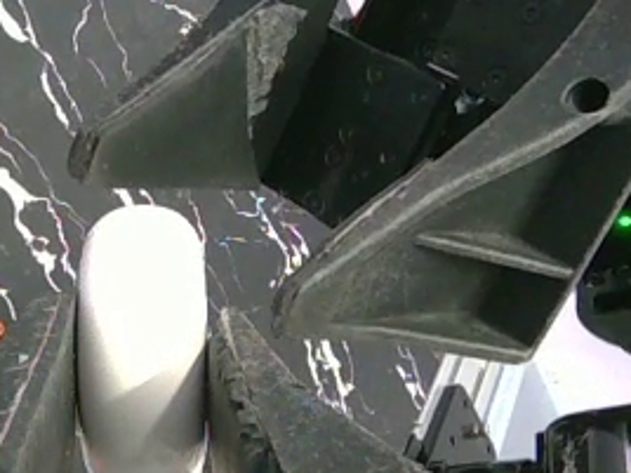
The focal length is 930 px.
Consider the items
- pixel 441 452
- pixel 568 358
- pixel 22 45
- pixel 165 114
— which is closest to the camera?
pixel 165 114

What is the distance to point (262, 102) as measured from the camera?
250mm

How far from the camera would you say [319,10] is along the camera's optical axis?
0.249 meters

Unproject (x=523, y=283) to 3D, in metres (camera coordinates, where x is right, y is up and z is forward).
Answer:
(0.047, -0.011, 0.226)

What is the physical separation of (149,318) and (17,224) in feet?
0.828

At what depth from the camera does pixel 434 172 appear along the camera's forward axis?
0.193 m

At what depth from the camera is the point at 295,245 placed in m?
0.550

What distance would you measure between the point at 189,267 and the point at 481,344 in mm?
100

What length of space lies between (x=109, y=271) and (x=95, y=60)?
0.320 metres

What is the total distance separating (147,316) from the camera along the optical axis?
13.3 cm

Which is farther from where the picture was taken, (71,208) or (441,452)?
(441,452)

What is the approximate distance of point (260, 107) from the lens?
0.821 feet

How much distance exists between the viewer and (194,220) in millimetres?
469

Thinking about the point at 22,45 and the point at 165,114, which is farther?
the point at 22,45

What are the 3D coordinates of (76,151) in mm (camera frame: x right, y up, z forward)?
(-55, 19, 206)

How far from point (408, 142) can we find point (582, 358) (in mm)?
650

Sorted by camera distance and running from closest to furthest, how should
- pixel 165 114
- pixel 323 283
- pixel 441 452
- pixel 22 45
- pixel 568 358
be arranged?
pixel 323 283
pixel 165 114
pixel 22 45
pixel 441 452
pixel 568 358

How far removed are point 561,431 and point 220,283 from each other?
21.8 cm

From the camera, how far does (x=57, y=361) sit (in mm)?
114

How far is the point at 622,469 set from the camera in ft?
1.721

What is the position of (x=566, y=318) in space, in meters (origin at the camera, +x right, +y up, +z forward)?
(0.211, -0.070, 0.843)

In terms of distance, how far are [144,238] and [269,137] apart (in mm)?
126
